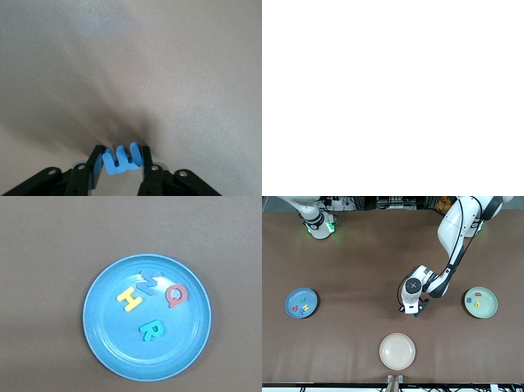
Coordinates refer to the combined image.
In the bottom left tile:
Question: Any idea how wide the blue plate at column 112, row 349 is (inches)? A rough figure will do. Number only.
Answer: 8

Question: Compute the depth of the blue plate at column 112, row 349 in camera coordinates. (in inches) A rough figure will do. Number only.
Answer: 25

